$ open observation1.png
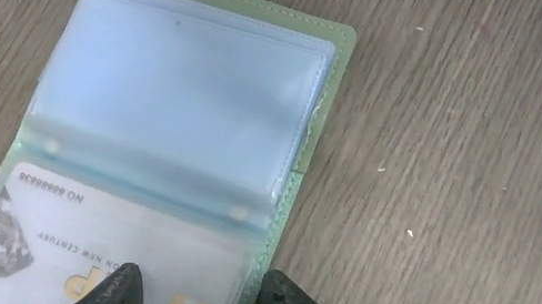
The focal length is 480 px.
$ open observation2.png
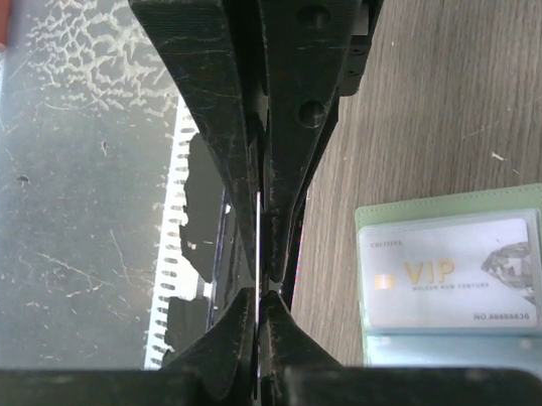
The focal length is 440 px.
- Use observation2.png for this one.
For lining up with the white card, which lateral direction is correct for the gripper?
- Right.
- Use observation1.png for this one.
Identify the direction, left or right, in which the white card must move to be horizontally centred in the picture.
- Right.
